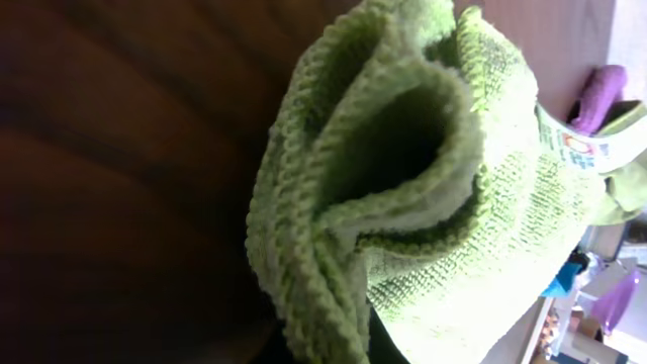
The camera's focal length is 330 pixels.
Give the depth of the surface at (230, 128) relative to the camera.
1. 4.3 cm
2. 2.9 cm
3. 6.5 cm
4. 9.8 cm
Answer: 3. 6.5 cm
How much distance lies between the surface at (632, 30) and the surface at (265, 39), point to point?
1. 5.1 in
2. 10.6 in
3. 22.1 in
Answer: 3. 22.1 in
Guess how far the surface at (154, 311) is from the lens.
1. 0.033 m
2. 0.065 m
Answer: 2. 0.065 m
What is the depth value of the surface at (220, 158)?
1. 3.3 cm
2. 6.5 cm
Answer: 2. 6.5 cm
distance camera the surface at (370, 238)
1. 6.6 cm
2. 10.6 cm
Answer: 1. 6.6 cm
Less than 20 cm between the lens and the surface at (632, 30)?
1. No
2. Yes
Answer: 1. No
